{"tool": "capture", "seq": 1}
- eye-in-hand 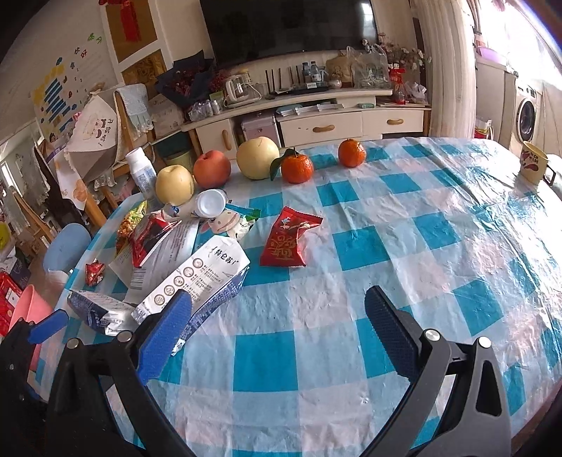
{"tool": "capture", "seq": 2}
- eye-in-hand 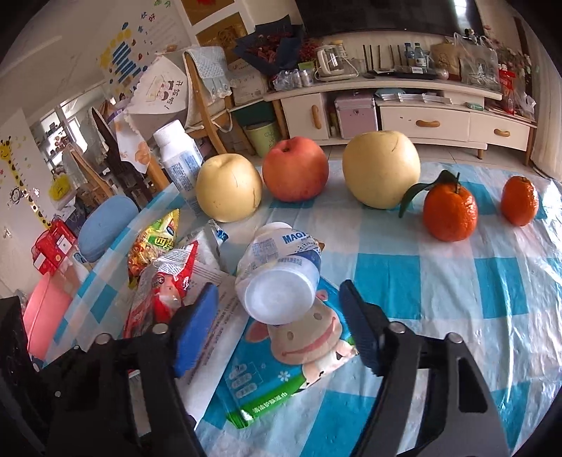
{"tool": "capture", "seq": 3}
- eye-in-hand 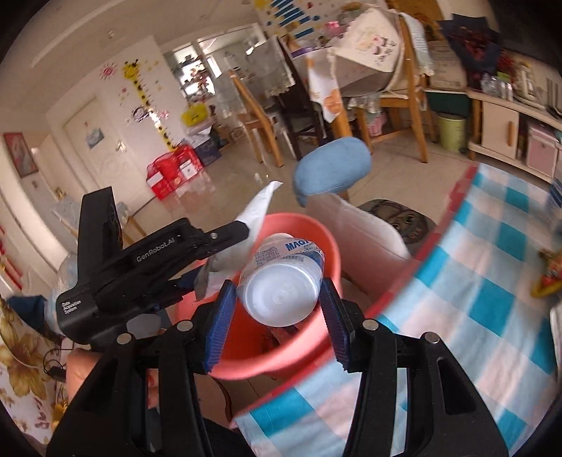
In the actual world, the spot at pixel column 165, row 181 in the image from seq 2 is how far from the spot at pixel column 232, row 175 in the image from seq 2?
~1.330 m
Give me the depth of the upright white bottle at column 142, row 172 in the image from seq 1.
~0.360 m
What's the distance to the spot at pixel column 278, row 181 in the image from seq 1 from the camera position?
~0.383 m
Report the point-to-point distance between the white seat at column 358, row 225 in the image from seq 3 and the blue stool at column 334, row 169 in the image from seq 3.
~0.267 m
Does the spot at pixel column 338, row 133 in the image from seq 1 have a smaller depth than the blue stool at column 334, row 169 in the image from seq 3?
Nope
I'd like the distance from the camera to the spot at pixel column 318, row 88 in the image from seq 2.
~0.974 m
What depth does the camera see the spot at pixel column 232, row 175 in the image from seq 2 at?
~0.220 m
